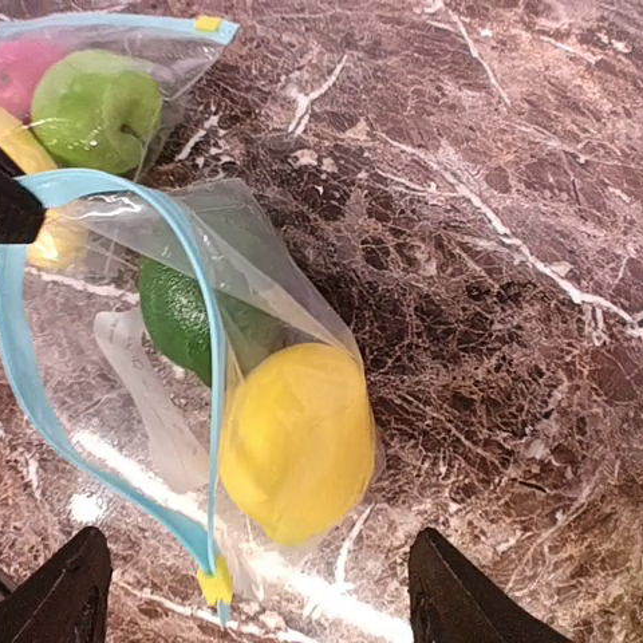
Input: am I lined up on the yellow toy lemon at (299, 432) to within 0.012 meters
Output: No
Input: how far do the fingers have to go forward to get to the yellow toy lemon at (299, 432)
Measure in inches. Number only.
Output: 2.7
